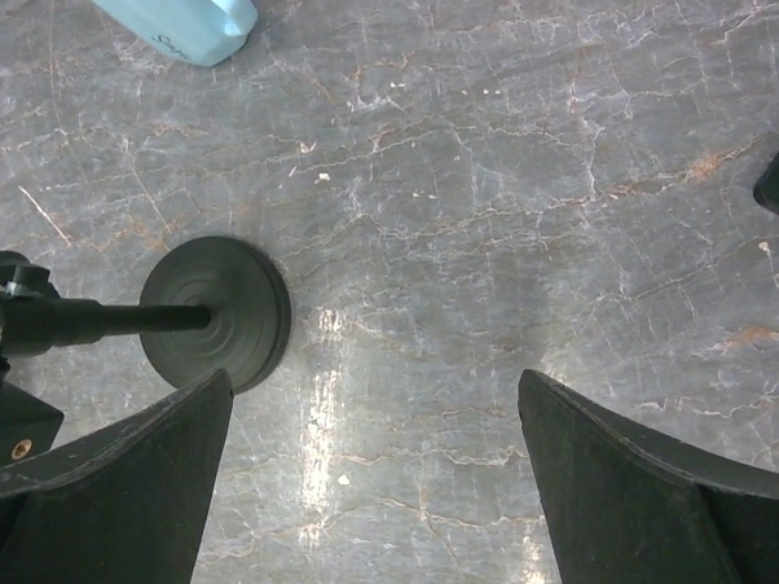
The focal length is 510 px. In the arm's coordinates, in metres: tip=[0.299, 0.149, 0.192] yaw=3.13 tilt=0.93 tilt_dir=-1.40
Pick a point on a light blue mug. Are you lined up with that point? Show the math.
Light blue mug: at (194, 31)
Going straight down, the gripper lands at: (443, 357)
Offset right in the picture ≈ -0.141 m
Offset up in the picture ≈ 0.199 m
Picture right, in the arm's axes = (cos(yaw), sin(yaw)) = (cos(3.13), sin(3.13)) = (-1.000, 0.012)
Picture up, in the arm's axes = (-sin(yaw), cos(yaw)) = (-0.012, -1.000)
Move = offset right × picture right + offset up × picture up = -0.141 × (-1.000, 0.012) + 0.199 × (-0.012, -1.000) = (0.139, -0.201) m
New position = tip + move = (0.299, 0.149) + (0.139, -0.201) = (0.438, -0.052) m
Distance to move = √(0.139² + (-0.201)²) = 0.244 m
Lined up (within 0.02 m)? 0.244 ≥ 0.02, so no
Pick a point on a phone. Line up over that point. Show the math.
Phone: at (775, 190)
Going straight down, the gripper lands at: (443, 357)
Offset right in the picture ≈ 0.185 m
Offset up in the picture ≈ 0.091 m
Picture right, in the arm's axes = (cos(yaw), sin(yaw)) = (cos(3.13), sin(3.13)) = (-1.000, 0.012)
Picture up, in the arm's axes = (-sin(yaw), cos(yaw)) = (-0.012, -1.000)
Move = offset right × picture right + offset up × picture up = 0.185 × (-1.000, 0.012) + 0.091 × (-0.012, -1.000) = (-0.186, -0.089) m
New position = tip + move = (0.299, 0.149) + (-0.186, -0.089) = (0.113, 0.060) m
Distance to move = √((-0.186)² + (-0.089)²) = 0.206 m
Already lined up (within 0.02 m)? 0.206 ≥ 0.02, so no
